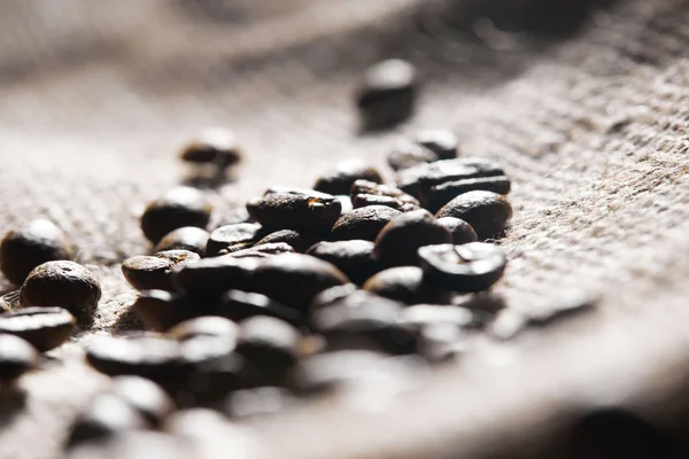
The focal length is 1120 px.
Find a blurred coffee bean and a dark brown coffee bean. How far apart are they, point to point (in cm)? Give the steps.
Blurred coffee bean: pixel (295, 209), depth ≈ 12.0 cm
Dark brown coffee bean: pixel (295, 279), depth ≈ 10.5 cm
Difference in the image plane ≈ 0.7 cm
Depth difference = 12.0 − 10.5 = 1.5 cm
Distance = √(difference in the image plane² + depth difference²) = √(0.7² + 1.5²) = 1.7 cm
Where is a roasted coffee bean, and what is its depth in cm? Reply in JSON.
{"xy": [444, 174], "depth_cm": 12.7}
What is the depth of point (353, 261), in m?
0.110
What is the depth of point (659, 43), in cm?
15.3
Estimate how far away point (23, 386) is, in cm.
10.3
